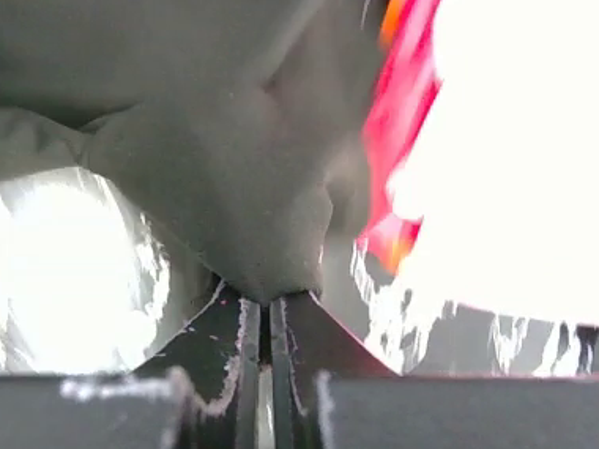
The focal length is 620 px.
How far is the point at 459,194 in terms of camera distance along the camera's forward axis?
33.6cm

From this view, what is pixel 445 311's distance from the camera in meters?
0.434

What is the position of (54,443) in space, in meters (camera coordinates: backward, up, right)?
(-0.032, -0.011, -0.013)

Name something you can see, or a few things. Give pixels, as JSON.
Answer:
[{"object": "black t-shirt", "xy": [219, 213]}]

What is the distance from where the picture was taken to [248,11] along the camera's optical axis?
0.290 m

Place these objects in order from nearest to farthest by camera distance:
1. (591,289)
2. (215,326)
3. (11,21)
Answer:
(215,326) → (11,21) → (591,289)

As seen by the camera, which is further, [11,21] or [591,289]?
[591,289]

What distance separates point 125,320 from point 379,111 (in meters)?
0.182

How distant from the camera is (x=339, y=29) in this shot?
1.026ft

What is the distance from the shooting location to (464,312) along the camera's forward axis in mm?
442

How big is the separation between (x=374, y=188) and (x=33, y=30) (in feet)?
0.632

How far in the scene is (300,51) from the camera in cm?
29.6

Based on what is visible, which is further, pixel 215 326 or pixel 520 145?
pixel 520 145

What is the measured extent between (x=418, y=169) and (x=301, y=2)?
0.109 metres

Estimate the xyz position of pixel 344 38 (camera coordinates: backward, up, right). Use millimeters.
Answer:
(-317, 97, 23)

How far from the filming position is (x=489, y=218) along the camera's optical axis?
1.138 ft

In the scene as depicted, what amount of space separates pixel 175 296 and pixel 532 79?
8.88 inches

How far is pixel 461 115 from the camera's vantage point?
32.0 centimetres
